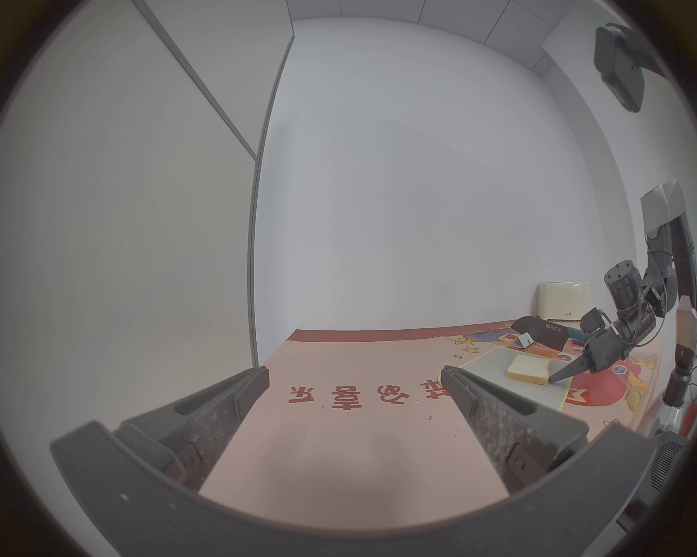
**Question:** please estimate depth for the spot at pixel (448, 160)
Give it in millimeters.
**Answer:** Looks like 637 mm.

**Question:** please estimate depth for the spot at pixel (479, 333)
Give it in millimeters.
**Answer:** Looks like 519 mm.

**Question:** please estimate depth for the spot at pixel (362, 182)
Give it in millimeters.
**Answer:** Looks like 627 mm.

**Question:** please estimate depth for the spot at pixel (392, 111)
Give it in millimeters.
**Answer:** Looks like 632 mm.

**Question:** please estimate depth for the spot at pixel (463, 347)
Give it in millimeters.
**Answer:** Looks like 422 mm.

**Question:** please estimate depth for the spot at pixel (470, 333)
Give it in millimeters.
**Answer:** Looks like 532 mm.

